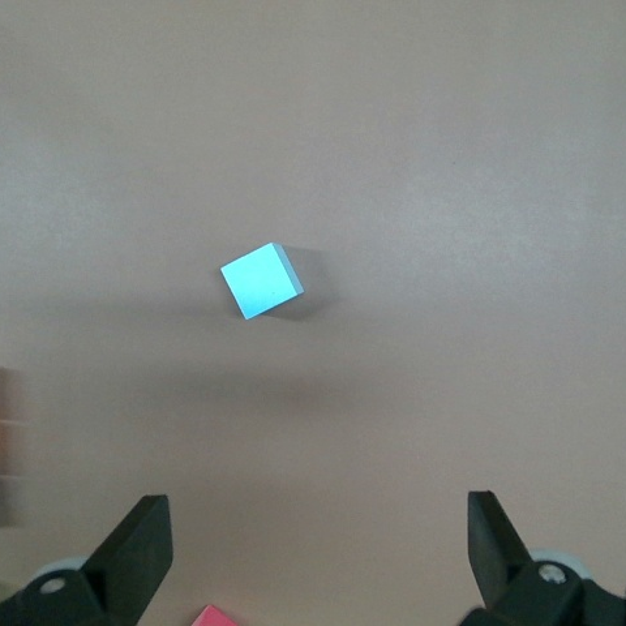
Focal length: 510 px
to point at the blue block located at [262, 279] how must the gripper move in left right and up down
Left: 77 mm and up: 55 mm.
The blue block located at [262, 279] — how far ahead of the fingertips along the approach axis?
Approx. 353 mm.
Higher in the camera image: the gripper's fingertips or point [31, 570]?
The gripper's fingertips.
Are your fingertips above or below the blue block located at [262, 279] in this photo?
Below.
